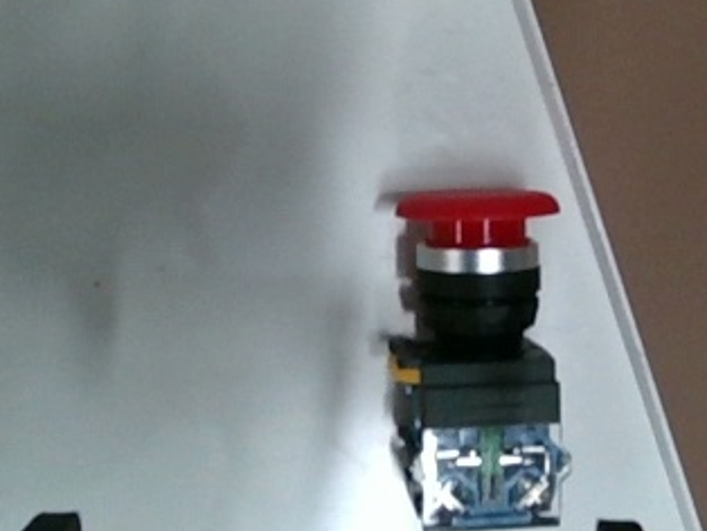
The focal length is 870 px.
From where the picture was taken, pixel (x=370, y=21) is about 21.4 cm away.
The range from the camera to pixel (x=88, y=394) is 21.9 cm.
Pixel (x=631, y=64) and pixel (x=557, y=453) differ in depth, and the closer of them is pixel (x=557, y=453).
Along the camera's viewing axis, pixel (x=104, y=401) is 21.9 cm out.
